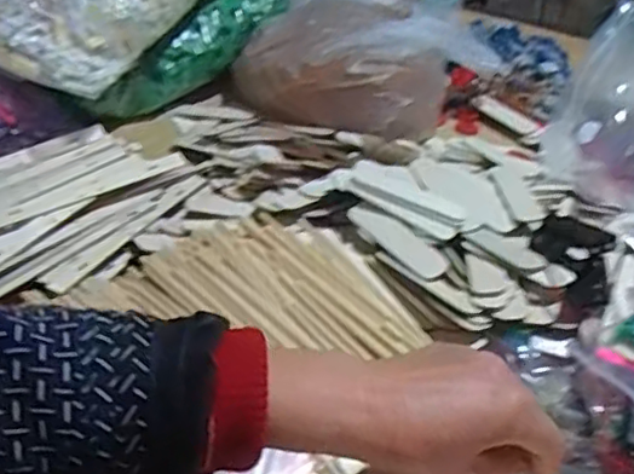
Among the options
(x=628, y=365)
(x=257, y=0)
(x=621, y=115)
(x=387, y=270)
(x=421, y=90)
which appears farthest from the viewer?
(x=257, y=0)

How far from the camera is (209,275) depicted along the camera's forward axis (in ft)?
1.879

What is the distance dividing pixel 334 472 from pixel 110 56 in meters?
0.494

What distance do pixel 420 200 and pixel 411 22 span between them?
1.142 feet

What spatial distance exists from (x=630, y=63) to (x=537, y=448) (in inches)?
22.66

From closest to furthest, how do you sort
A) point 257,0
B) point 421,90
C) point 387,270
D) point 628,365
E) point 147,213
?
point 628,365, point 387,270, point 147,213, point 421,90, point 257,0

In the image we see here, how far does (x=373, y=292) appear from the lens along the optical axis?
56.9 cm

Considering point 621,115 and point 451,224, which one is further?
point 621,115

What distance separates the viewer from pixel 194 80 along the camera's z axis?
34.73 inches

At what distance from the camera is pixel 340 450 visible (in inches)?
13.71

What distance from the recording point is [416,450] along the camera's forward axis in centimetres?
34.9

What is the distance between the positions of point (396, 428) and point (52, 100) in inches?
22.06

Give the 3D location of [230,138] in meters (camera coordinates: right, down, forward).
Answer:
(-0.093, -0.107, 0.808)

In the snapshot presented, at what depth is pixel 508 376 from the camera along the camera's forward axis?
369 mm

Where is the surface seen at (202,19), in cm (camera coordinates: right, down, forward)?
(-13.4, -25.7, 88.3)

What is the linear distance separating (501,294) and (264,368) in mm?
268

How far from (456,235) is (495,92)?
404 millimetres

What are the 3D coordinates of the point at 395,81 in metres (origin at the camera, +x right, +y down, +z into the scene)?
(0.088, -0.173, 0.817)

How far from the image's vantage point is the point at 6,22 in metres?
0.729

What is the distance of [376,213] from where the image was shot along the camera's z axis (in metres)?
0.622

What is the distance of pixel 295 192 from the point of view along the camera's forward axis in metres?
0.670

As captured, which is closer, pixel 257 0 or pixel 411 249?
pixel 411 249

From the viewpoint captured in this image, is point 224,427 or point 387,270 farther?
point 387,270
